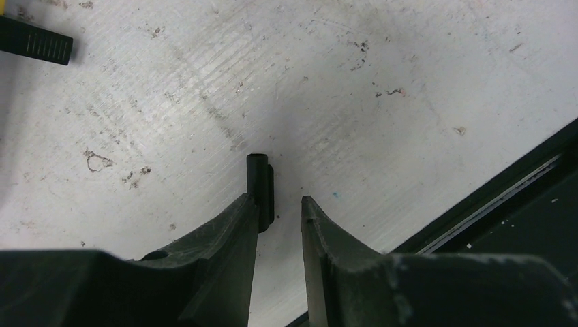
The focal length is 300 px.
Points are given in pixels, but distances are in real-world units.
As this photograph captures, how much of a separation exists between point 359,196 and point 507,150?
0.292 ft

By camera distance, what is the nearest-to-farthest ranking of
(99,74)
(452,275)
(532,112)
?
(452,275)
(99,74)
(532,112)

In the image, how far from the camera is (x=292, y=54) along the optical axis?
14.6cm

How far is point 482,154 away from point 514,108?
0.03m

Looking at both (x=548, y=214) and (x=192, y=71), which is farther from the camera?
(x=548, y=214)

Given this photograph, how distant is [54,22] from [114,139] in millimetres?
59

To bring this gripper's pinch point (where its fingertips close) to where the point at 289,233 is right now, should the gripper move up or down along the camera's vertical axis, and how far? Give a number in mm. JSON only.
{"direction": "down", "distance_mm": 21}

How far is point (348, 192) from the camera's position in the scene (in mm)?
166

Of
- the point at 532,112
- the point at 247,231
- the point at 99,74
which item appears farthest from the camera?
the point at 532,112

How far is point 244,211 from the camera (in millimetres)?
116

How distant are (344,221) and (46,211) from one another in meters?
0.16

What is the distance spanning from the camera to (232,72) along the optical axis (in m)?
0.15

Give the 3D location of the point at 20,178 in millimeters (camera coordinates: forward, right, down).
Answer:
(151, -138, 6)

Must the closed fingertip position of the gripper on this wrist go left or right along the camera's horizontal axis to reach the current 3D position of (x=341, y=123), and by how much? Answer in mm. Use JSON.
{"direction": "right", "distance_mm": 34}

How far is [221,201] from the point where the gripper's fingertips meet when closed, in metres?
0.03

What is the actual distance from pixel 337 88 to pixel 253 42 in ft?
0.16

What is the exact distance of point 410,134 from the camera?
160 millimetres

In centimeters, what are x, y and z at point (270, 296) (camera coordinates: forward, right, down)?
(17.9, -1.0, 7.9)

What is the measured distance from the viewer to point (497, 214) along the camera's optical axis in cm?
18.0

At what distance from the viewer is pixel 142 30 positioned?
0.14 metres

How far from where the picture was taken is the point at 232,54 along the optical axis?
5.67 inches

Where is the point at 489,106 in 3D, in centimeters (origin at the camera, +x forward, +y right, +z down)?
(16.0, 11.0, -3.3)

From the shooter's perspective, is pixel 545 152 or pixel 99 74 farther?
pixel 545 152

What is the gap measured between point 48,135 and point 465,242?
9.53 inches

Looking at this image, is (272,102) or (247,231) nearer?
(247,231)

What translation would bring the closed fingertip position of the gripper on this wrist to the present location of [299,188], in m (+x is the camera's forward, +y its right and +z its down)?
(0.014, 0.012, -0.005)

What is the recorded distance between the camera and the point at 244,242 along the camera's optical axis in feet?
0.36
